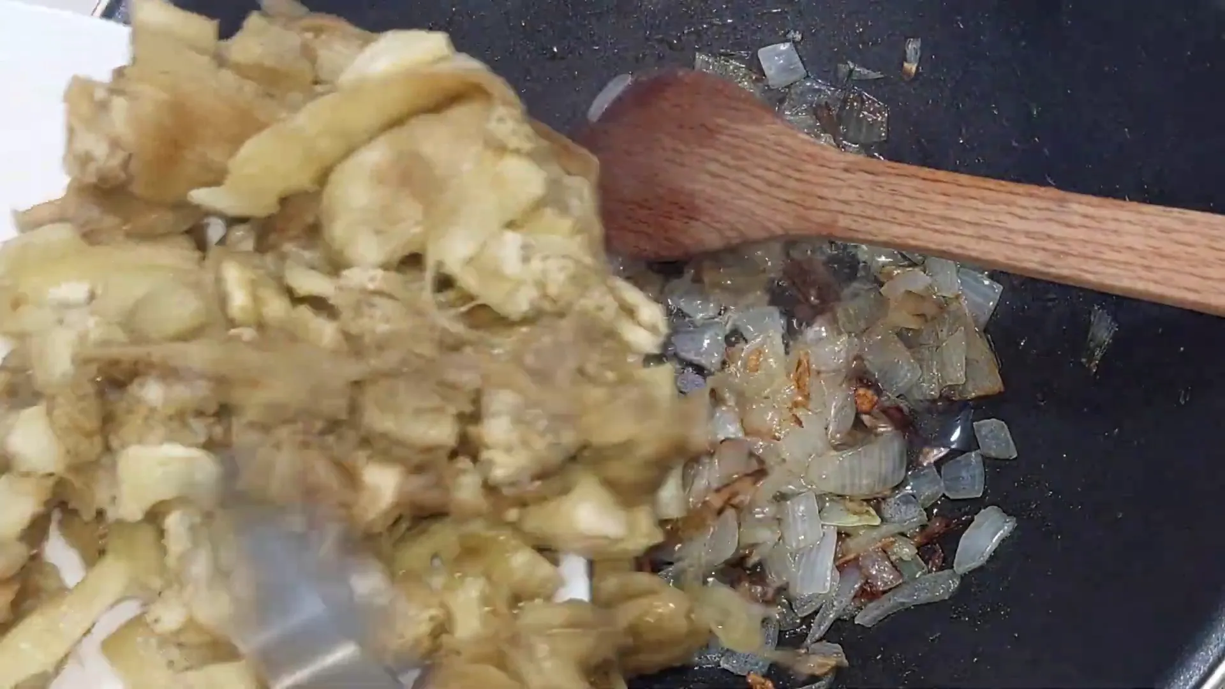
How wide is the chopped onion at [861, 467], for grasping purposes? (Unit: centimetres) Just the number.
1.0
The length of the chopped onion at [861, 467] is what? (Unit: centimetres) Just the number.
2.1
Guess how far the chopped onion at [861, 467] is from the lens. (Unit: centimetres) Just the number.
30.3
